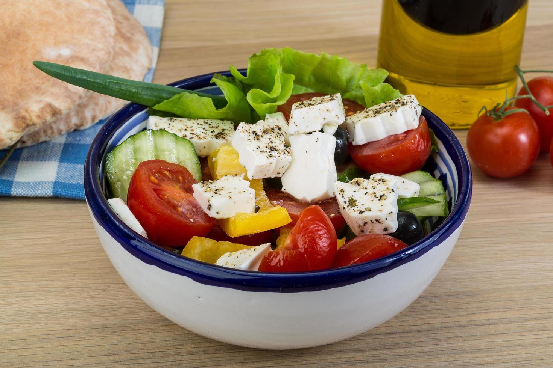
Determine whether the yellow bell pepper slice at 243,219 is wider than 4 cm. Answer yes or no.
No.
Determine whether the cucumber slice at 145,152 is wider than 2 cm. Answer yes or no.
Yes.
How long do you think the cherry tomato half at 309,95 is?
About 4.1 cm.
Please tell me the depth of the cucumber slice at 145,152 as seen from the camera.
About 38.1 cm.
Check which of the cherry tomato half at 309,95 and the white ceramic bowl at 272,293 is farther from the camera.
The cherry tomato half.
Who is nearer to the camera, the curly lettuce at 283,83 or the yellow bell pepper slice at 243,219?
The yellow bell pepper slice.
